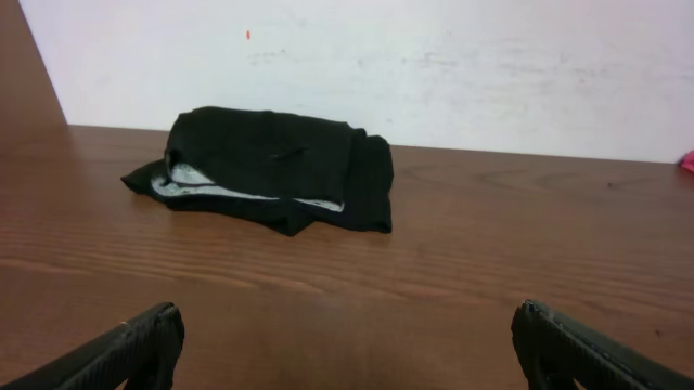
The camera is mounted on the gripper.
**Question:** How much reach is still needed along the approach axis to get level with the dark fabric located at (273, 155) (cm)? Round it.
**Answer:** 38 centimetres

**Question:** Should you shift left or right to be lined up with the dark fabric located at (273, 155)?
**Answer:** left

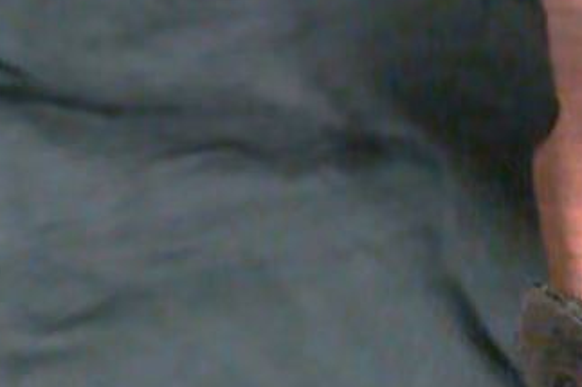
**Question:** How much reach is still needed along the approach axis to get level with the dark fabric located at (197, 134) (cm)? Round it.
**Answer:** 16 centimetres

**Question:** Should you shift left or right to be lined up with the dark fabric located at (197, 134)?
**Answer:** left

